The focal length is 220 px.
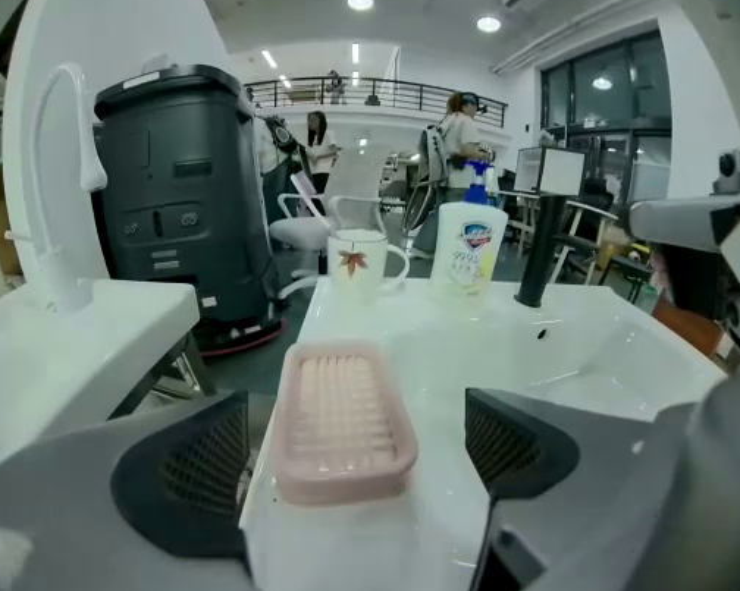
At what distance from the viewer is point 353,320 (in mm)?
257

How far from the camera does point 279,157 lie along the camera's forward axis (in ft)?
5.24

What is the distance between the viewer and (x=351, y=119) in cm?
462.7

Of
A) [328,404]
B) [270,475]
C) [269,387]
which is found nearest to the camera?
[270,475]

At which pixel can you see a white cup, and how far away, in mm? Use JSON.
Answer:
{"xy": [360, 261], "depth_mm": 255}

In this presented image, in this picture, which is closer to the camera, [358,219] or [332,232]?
[332,232]

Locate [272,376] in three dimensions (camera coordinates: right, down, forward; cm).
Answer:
(-34.8, 29.3, 73.0)

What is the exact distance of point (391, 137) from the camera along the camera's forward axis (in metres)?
4.88

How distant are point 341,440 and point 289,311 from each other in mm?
1035

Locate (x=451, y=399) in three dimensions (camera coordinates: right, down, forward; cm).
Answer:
(6.9, 8.8, 17.3)

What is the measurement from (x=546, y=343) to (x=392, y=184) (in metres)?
3.28

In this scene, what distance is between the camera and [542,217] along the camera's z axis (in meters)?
0.28

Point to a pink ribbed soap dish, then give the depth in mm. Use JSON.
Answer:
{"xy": [341, 418], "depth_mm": 142}

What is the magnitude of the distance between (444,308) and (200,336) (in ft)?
2.86

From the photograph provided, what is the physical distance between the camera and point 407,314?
0.28m

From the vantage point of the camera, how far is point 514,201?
2516 millimetres

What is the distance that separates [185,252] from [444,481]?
2.761ft

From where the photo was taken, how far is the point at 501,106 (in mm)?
4362

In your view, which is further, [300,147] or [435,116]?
[435,116]
